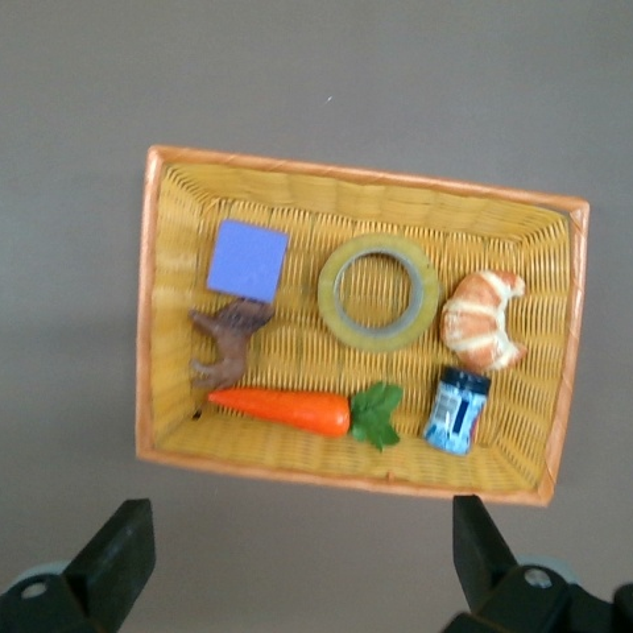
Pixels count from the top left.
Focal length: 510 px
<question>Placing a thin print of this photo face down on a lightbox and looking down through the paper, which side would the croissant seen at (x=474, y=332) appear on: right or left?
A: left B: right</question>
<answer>A</answer>
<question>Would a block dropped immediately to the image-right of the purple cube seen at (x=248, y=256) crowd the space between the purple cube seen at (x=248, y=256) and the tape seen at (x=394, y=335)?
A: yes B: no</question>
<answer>A</answer>
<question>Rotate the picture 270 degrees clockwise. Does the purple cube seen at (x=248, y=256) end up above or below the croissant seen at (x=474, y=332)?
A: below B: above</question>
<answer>A</answer>
